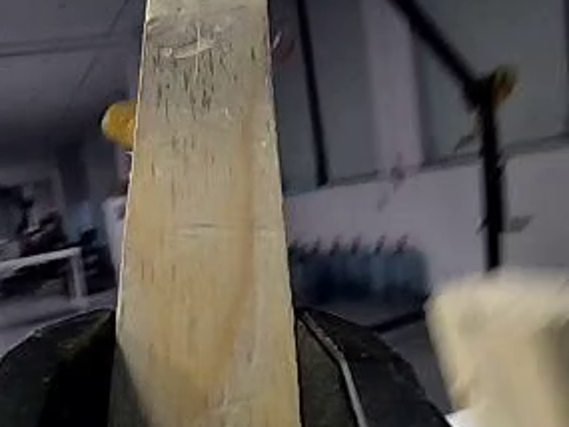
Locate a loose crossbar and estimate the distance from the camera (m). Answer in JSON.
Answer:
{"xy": [214, 352], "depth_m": 0.083}

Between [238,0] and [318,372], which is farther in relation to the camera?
[238,0]

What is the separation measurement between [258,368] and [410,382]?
0.022m

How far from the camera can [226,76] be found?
0.115 meters

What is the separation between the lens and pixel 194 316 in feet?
0.281

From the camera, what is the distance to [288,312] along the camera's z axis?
87 mm

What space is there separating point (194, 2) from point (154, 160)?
0.130 ft

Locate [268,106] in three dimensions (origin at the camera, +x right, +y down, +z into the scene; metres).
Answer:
(-0.003, -0.019, 0.114)

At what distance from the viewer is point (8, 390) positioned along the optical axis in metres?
0.063

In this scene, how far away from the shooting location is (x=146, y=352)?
0.082m

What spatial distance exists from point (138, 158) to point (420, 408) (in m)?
0.066

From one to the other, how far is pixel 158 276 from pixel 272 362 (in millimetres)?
22

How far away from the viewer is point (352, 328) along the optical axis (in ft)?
0.270

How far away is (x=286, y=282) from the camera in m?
0.091

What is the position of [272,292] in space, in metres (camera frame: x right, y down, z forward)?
(-0.002, 0.012, 0.089)

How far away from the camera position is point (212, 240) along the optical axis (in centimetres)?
9.5
